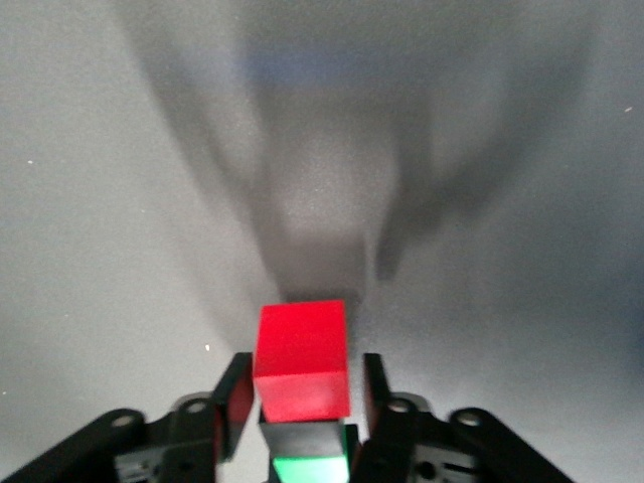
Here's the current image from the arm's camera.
How far off is the spot at pixel (514, 407) from the spot at pixel (406, 328)?
A) 3.2 centimeters
B) 1.8 centimeters
C) 5.8 centimeters
D) 10.5 centimeters
D)
Estimate the depth separation of the spot at pixel (514, 407) relative to the spot at pixel (575, 283).
A) 6.2 centimeters
B) 13.6 centimeters
C) 9.2 centimeters
D) 20.2 centimeters
A)
Which is nearest the camera out of the spot at pixel (157, 213) and the spot at pixel (617, 91)?
A) the spot at pixel (617, 91)
B) the spot at pixel (157, 213)
A)
Camera distance of the spot at pixel (202, 55)?
A) 45.4 centimeters
B) 6.2 centimeters
C) 12.0 centimeters
D) 23.4 centimeters
C)
The spot at pixel (575, 283) and the spot at pixel (202, 55): distance?
A) 17.9 centimeters
B) 42.3 centimeters
C) 65.2 centimeters
D) 27.5 centimeters
A)
From the viewpoint of this shot, is the spot at pixel (406, 328) under 45 centimeters away?
A) No
B) Yes
B)
How much distance separates the camera from the spot at pixel (580, 240)?
A) 9.8 centimeters
B) 16.1 centimeters
C) 6.0 centimeters
B)
